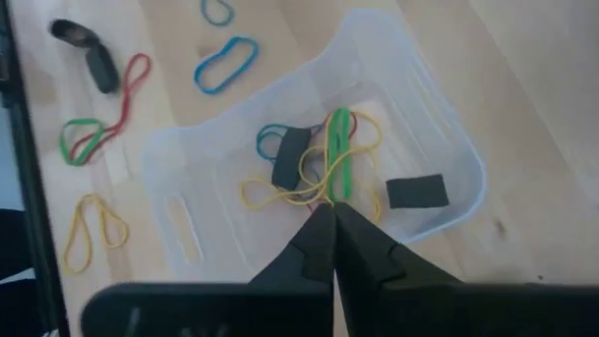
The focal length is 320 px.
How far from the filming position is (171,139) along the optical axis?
0.31 meters

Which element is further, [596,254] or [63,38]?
[63,38]

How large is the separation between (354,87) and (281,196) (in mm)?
112

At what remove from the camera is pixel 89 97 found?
1.153 feet

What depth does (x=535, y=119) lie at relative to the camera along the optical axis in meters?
0.23

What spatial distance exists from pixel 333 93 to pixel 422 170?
9.7 cm

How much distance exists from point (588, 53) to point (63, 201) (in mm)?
498

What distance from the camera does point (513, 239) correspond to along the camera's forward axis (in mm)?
228

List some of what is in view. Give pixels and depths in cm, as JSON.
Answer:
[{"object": "bin", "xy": [428, 140], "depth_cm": 25.1}]

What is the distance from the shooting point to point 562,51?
9.22 inches

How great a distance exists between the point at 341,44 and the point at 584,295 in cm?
27.5

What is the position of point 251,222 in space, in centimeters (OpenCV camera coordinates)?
(-4.3, 4.8, 28.1)

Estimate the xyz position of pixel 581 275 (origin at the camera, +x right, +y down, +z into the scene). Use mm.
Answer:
(189, 72, 215)

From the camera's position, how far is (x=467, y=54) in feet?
0.82

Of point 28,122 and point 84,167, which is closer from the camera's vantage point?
point 84,167

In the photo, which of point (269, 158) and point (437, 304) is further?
point (269, 158)

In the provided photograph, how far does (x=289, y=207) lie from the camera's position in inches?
10.76

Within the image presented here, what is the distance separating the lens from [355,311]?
0.245 feet
